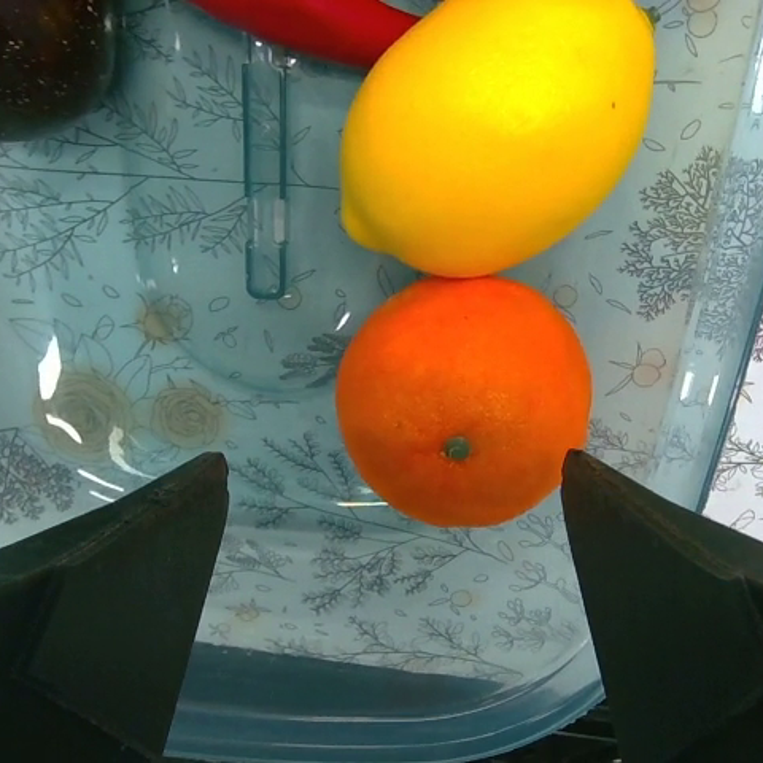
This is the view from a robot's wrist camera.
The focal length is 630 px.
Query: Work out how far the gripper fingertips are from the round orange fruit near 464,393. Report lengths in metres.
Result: 0.026 meters in a straight line.
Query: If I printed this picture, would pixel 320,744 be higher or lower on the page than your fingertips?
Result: In the picture, pixel 320,744 appears lower than the fingertips.
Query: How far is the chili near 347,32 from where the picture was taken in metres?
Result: The chili near 347,32 sits about 0.164 meters away.
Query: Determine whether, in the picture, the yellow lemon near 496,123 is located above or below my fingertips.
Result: The yellow lemon near 496,123 appears above the fingertips in the picture.
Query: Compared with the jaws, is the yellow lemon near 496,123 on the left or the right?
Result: Right, I think.
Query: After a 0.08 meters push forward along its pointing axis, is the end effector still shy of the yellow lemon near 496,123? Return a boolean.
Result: false
